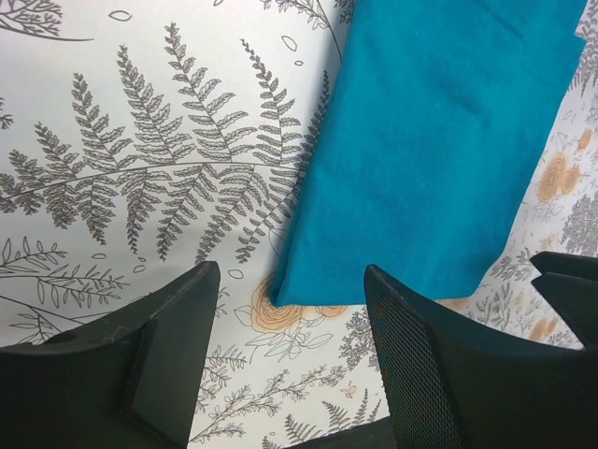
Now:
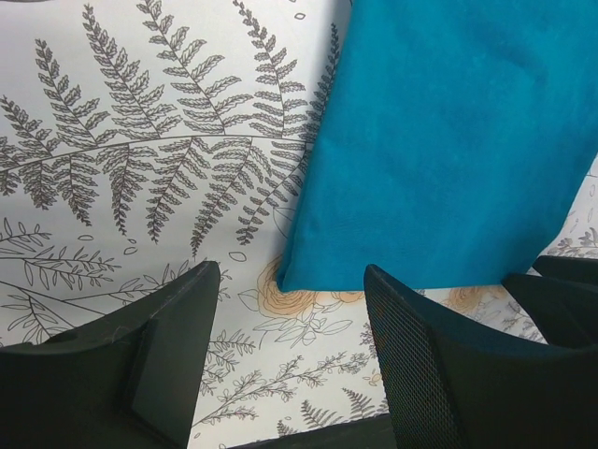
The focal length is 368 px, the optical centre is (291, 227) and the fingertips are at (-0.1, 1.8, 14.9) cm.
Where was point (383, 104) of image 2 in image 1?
[365, 139]
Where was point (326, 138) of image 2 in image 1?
[319, 166]
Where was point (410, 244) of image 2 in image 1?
[385, 261]
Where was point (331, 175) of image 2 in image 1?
[321, 198]
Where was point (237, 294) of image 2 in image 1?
[233, 310]
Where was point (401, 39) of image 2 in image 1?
[380, 86]
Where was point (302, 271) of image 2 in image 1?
[294, 286]
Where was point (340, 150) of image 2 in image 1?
[330, 177]
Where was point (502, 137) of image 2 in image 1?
[458, 169]
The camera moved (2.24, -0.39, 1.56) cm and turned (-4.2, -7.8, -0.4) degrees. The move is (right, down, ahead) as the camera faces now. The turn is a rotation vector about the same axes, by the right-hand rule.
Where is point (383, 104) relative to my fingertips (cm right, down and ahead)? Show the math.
Same point in image 1: (365, 139)
Lens distortion: small
Corrected for the turn = (365, 139) rotated by (4.2, 7.8, 0.4) degrees = (422, 107)
Parallax in x = 422 - 383 = 39 px
Pixels from centre = 422 - 291 = 131 px
Depth = (focal length * move right - pixels from centre * move ahead) / parallax = (368 * 2.24 - 131 * 1.56) / 39 = (824.32 - 204.36) / 39 = 619.96 / 39 = 15.9 cm
Right of the camera = (x - centre x) * depth / focal length = (383 - 291) * 15.9 / 368 = 4.0 cm
Down from the camera = (y - centre y) * depth / focal length = (104 - 227) * 15.9 / 368 = -5.3 cm
Offset = (right, down, depth) - fingertips = (4.0, -5.3, 15.9) - (-0.1, 1.8, 14.9) = (4.1, -7.1, 1.0) cm
Would closing now pinch that exact spot? no
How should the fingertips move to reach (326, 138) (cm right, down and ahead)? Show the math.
Same point in image 1: (319, 166)
Lens distortion: small
Corrected for the turn = (319, 166) rotated by (4.2, 7.8, 0.4) degrees = (372, 137)
Parallax in x = 372 - 326 = 46 px
Pixels from centre = 372 - 291 = 81 px
Depth = (focal length * move right - pixels from centre * move ahead) / parallax = (368 * 2.24 - 81 * 1.56) / 46 = (824.32 - 126.36) / 46 = 697.96 / 46 = 15.2 cm
Right of the camera = (x - centre x) * depth / focal length = (326 - 291) * 15.2 / 368 = 1.4 cm
Down from the camera = (y - centre y) * depth / focal length = (138 - 227) * 15.2 / 368 = -3.7 cm
Offset = (right, down, depth) - fingertips = (1.4, -3.7, 15.2) - (-0.1, 1.8, 14.9) = (1.5, -5.5, 0.3) cm
Would closing now pinch that exact spot? no
